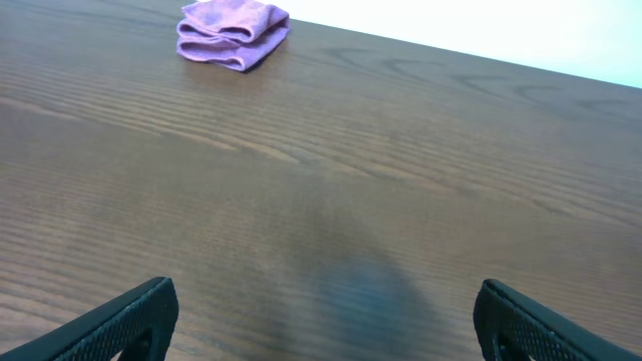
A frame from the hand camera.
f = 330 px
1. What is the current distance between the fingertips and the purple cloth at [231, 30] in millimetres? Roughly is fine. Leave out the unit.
398
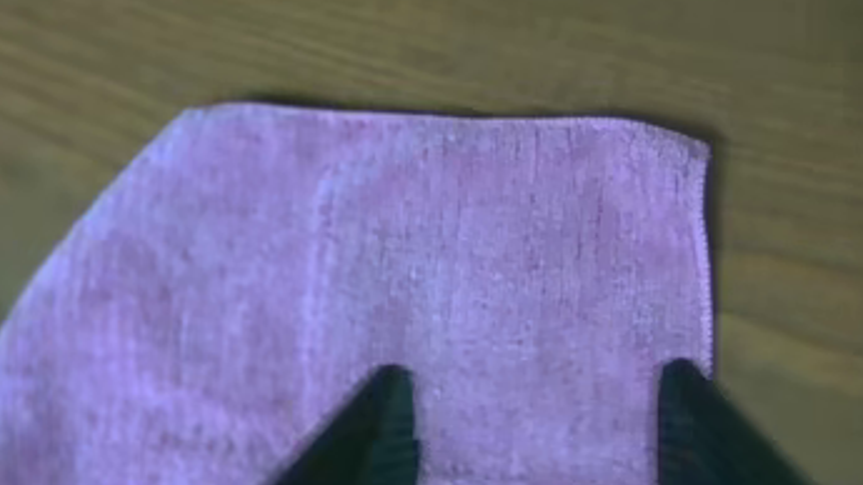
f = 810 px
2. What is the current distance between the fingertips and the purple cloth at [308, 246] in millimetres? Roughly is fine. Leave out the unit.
259
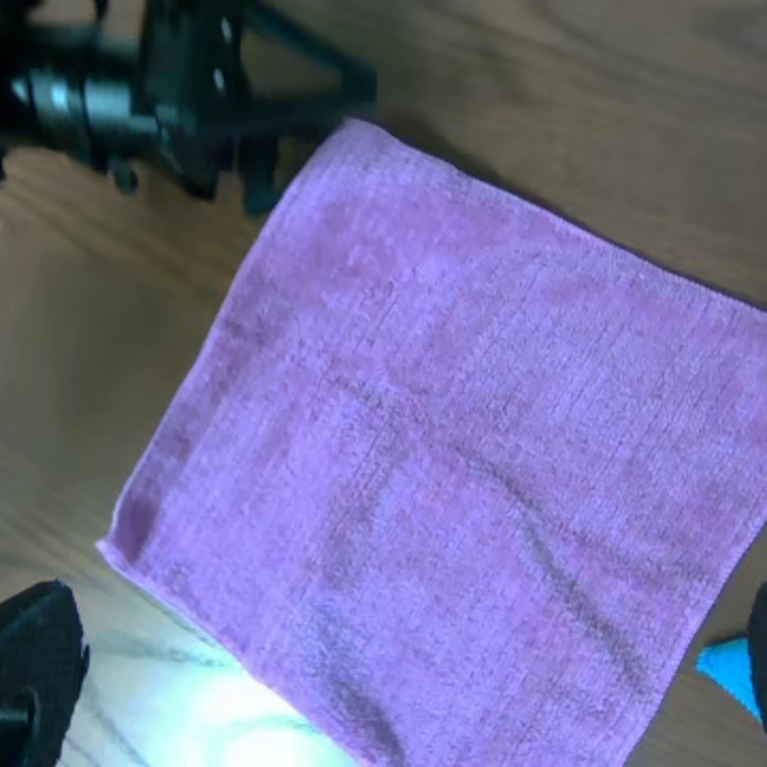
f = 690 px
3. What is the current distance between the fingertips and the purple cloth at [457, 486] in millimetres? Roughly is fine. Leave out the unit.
267
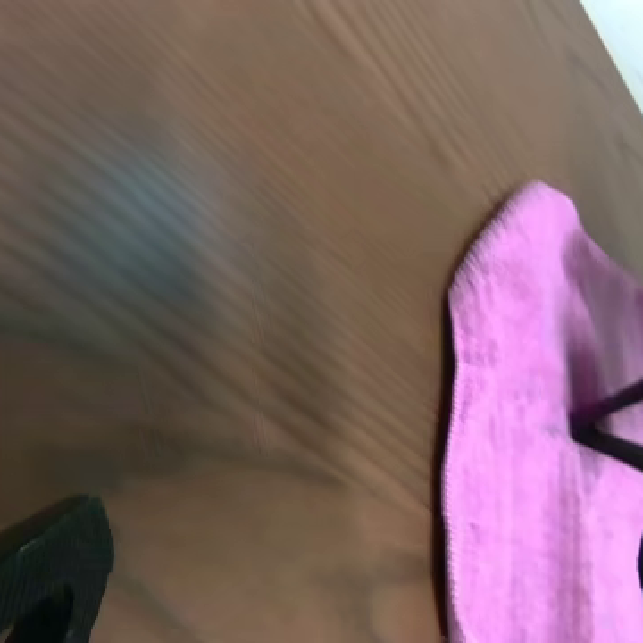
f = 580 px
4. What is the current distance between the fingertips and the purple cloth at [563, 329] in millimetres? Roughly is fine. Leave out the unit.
316
